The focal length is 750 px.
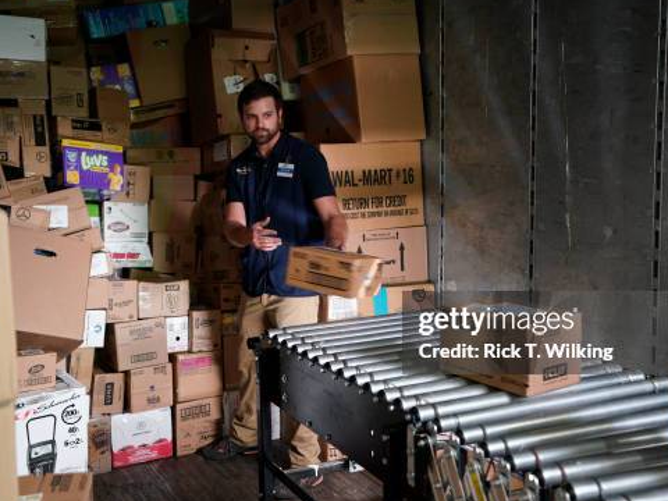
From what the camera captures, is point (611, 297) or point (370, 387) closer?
point (370, 387)

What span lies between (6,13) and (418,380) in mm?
2832

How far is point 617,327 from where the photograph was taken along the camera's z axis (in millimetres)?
2346

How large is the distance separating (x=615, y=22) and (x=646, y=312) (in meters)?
0.87

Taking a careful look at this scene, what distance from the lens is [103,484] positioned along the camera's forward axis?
120 inches

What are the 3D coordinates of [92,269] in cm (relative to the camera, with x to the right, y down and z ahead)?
(-102, 8, 317)

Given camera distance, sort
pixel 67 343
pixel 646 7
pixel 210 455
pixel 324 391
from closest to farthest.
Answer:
pixel 324 391, pixel 646 7, pixel 67 343, pixel 210 455

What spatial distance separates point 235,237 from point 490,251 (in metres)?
0.97

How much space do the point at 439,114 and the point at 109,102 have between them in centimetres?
154

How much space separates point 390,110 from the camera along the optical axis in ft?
10.5

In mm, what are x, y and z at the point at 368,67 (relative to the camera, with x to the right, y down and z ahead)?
(143, -767, 3141)

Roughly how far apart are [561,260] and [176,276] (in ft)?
6.08

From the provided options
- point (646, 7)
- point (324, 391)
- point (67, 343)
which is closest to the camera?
point (324, 391)

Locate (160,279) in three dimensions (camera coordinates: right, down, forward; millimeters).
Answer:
(-801, 132, 3457)

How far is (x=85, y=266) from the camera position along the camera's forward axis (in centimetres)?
270

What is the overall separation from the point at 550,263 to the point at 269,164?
1112 mm

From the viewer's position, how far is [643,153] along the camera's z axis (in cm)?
220

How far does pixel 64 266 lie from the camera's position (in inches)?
104

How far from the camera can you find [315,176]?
2834 mm

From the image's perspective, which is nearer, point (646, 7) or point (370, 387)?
point (370, 387)

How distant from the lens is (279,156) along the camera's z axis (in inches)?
114

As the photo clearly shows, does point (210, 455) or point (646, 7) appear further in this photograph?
point (210, 455)

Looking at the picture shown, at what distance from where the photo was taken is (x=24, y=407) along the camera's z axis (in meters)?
2.61
